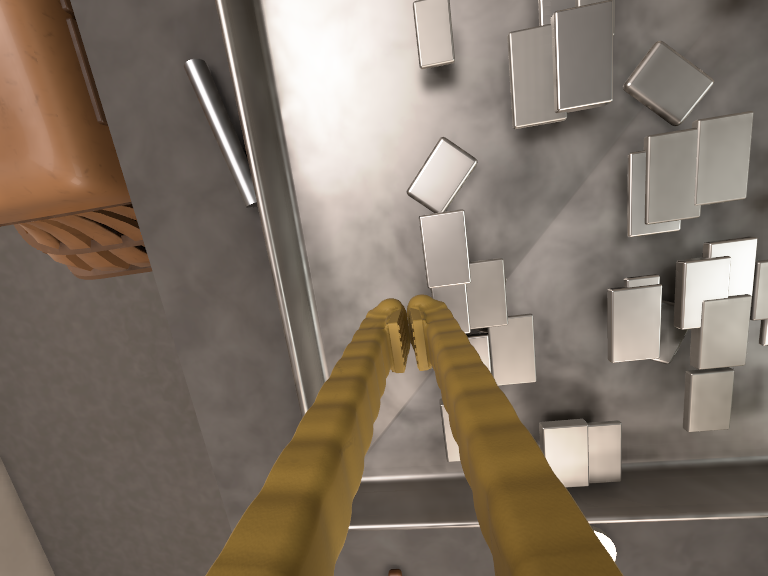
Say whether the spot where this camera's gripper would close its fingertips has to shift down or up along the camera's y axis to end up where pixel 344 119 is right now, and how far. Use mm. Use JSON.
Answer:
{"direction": "up", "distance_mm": 169}

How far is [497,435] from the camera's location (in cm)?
9.2

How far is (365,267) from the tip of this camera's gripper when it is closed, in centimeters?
9.6

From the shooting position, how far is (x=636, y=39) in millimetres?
252

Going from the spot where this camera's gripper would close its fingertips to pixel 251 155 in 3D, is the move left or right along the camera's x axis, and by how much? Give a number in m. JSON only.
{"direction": "left", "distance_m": 0.113}

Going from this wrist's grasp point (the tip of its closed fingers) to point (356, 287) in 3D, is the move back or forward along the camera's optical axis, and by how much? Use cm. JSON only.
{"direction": "forward", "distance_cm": 8.2}

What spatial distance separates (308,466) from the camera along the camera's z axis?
0.091 meters

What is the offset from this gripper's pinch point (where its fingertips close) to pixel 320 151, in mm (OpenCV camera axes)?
(-72, -145, 57)

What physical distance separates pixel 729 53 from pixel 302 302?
38.6 cm

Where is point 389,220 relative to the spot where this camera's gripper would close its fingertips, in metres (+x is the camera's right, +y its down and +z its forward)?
(-0.012, -0.087, 0.065)

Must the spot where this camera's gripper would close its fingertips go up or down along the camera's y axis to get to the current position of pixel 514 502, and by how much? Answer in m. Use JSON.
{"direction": "down", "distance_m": 0.019}

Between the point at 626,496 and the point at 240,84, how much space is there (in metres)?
0.468

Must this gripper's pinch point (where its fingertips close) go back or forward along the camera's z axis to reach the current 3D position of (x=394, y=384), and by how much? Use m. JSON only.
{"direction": "forward", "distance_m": 0.102}

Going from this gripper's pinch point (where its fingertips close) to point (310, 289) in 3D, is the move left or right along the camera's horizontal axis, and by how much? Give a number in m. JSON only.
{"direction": "left", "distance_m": 0.087}

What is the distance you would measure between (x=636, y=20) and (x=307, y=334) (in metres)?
0.360

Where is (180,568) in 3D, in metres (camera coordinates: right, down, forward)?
(-0.861, 1.187, 1.407)

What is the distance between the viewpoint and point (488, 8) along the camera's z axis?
0.255 m

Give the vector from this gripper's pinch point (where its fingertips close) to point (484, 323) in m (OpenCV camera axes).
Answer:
(0.067, 0.003, 0.049)

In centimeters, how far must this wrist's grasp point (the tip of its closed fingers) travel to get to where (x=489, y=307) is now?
8.4

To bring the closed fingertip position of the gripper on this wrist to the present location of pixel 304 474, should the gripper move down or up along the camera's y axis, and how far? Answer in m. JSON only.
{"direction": "down", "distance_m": 0.023}
